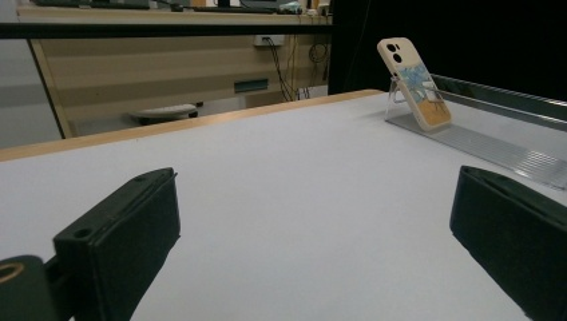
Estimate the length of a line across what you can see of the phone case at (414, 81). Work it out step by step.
True span ≈ 16.6 cm
Endpoints: (391, 39), (439, 127)
Span in pixels = √((439 - 391)² + (127 - 39)²) = 100 px
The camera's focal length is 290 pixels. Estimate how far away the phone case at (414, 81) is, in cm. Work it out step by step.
Depth = focal length · true span / span in pixels = 290 · 16.6 / 100 = 48.1 cm
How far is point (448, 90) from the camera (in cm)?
47.1
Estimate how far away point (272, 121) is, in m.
0.476
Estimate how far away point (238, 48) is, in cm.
149.8
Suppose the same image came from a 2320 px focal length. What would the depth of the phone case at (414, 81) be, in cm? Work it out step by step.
Depth = focal length · true span / span in pixels = 2320 · 16.6 / 100 = 385.1 cm
